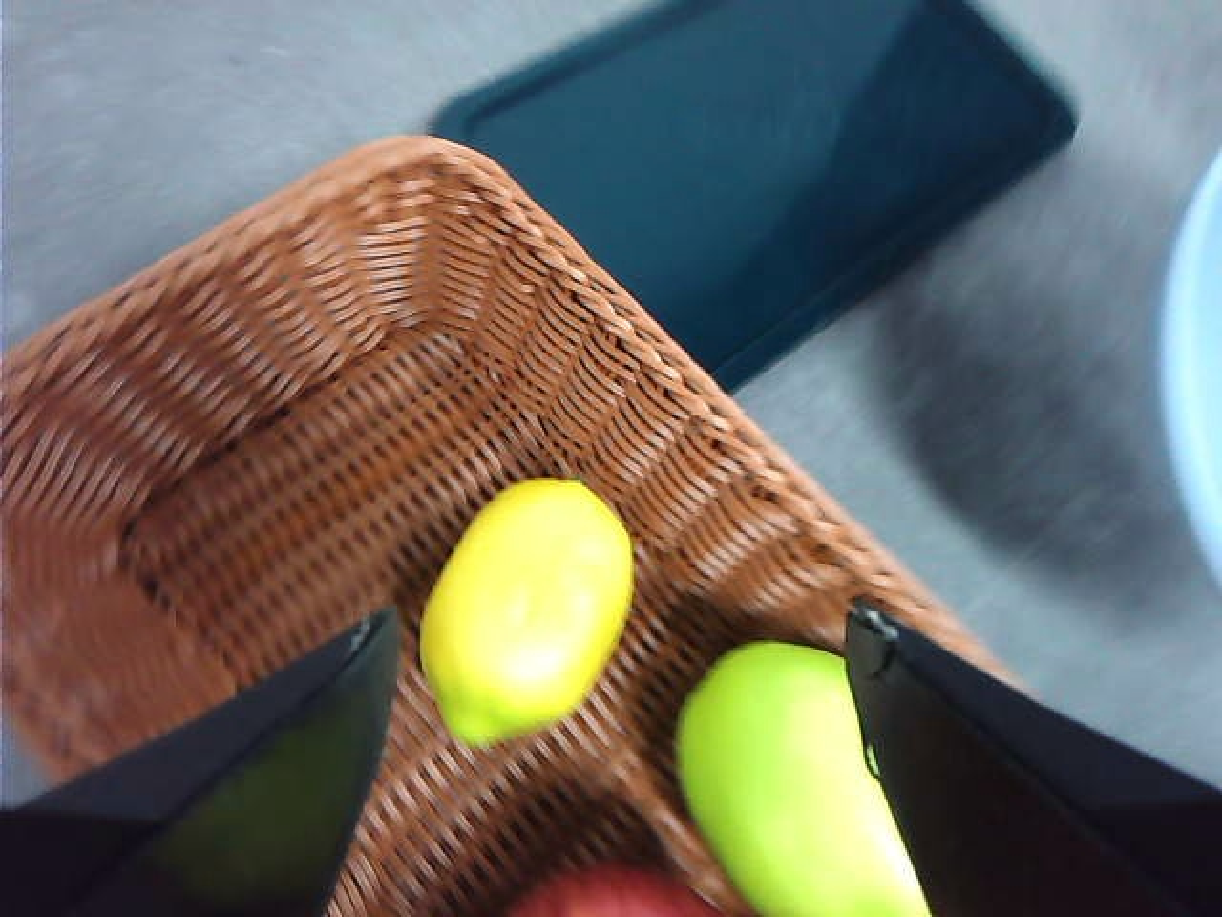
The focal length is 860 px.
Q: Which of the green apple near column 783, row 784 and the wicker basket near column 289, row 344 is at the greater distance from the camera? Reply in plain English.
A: In this photo, of the green apple near column 783, row 784 and the wicker basket near column 289, row 344, the more distant one is the wicker basket.
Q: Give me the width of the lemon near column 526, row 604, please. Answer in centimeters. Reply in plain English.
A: A grasp on the lemon near column 526, row 604 requires a jaw opening of about 5.5 centimeters.
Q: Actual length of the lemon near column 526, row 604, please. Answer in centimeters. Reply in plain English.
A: The actual length of the lemon near column 526, row 604 is close to 7.9 centimeters.
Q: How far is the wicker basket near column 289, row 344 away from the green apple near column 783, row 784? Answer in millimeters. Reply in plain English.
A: The distance from the wicker basket near column 289, row 344 to the green apple near column 783, row 784 is 209 millimeters.
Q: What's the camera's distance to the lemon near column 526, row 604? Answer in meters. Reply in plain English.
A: In this image, the depth of the lemon near column 526, row 604 is roughly 0.237 meters.
